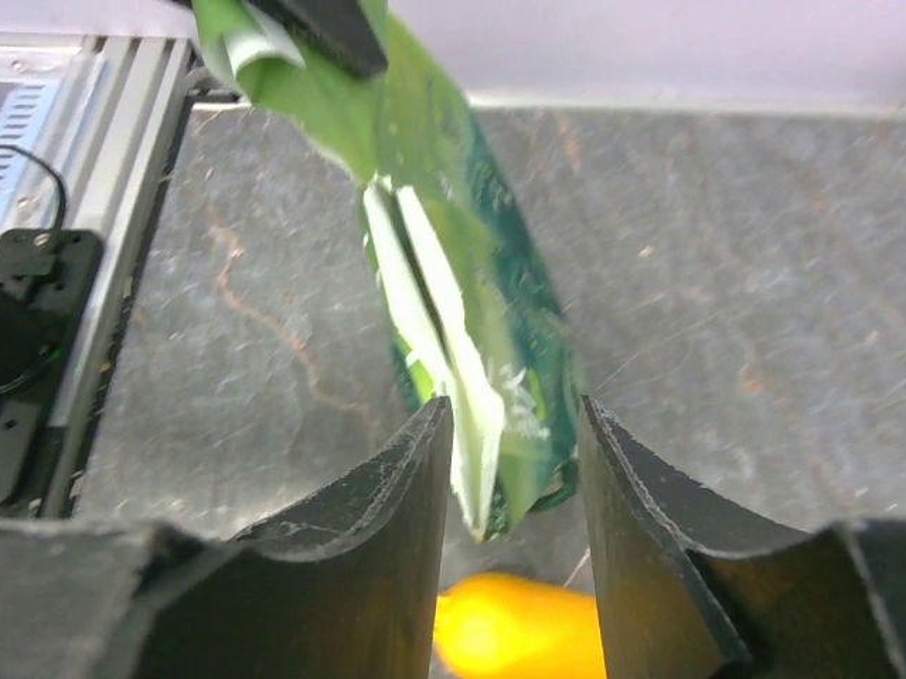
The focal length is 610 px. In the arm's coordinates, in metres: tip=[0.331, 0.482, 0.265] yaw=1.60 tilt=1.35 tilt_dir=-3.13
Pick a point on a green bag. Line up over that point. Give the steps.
Green bag: at (448, 350)
Spot straight below the gripper: (504, 457)
Error right in the image ≈ -0.018 m
Error up in the image ≈ 0.031 m
Image right, in the arm's axes = (cos(yaw), sin(yaw)) = (cos(1.60), sin(1.60)) = (-0.029, 1.000)
Image up, in the arm's axes = (-sin(yaw), cos(yaw)) = (-1.000, -0.029)
Move = error right * image right + error up * image up = -0.018 * (-0.029, 1.000) + 0.031 * (-1.000, -0.029) = (-0.030, -0.019) m
New position = tip + move = (0.331, 0.482) + (-0.030, -0.019) = (0.301, 0.463) m
Length of the move = sqrt((-0.030)^2 + (-0.019)^2) = 0.036 m
Lined up before moving (within 0.02 m)? 0.036 >= 0.02, so no
